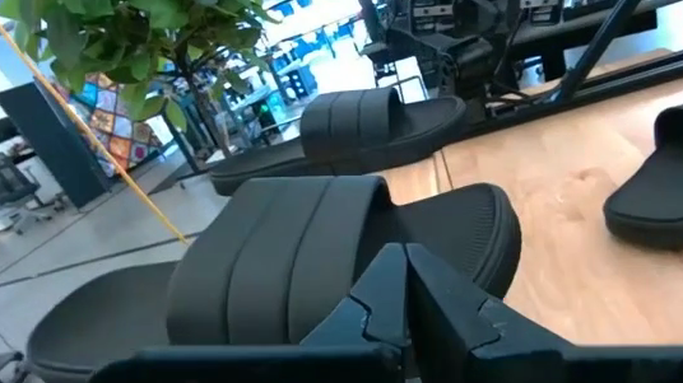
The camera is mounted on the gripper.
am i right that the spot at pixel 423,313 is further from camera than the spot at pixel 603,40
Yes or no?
no
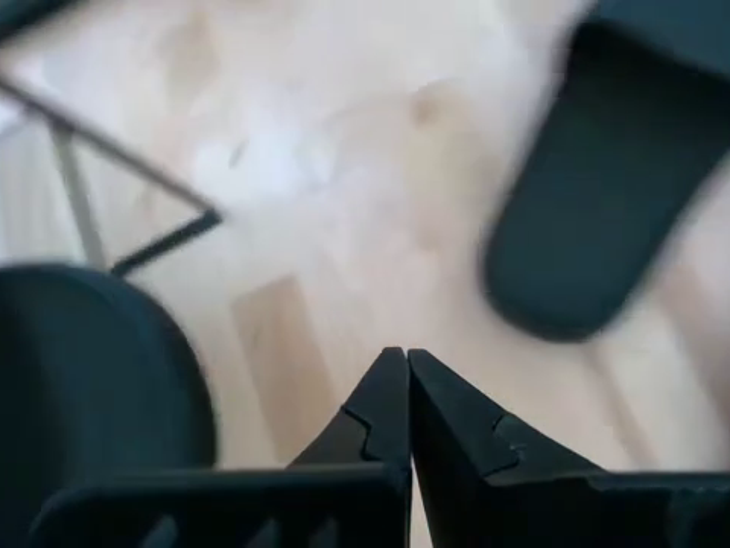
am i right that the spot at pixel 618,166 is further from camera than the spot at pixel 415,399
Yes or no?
yes
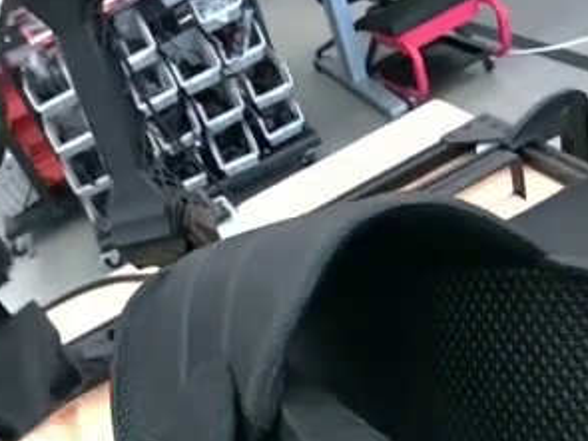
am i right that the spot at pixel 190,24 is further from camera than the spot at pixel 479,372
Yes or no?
yes
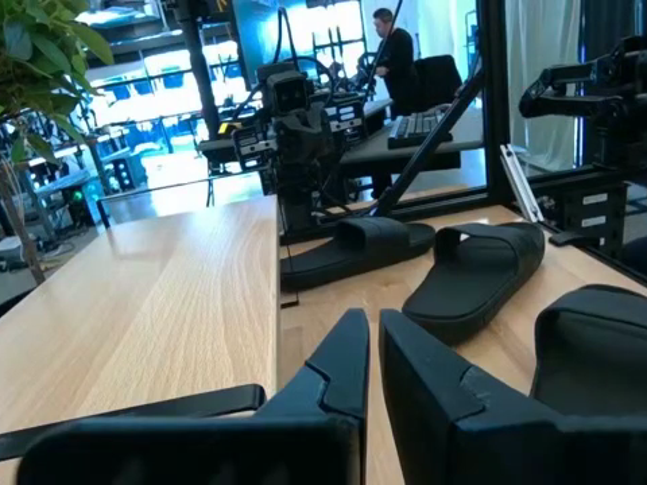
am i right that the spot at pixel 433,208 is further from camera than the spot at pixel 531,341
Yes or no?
yes
